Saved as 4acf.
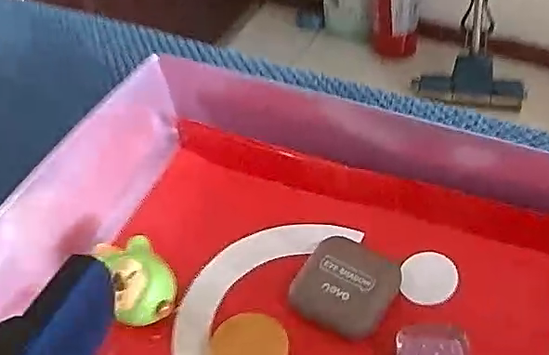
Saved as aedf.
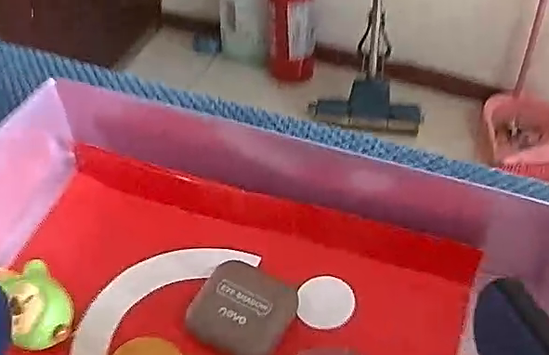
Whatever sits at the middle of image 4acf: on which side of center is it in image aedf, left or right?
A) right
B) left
B) left
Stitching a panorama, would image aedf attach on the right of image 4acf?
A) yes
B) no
A) yes
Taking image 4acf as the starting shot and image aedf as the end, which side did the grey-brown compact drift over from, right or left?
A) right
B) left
A) right
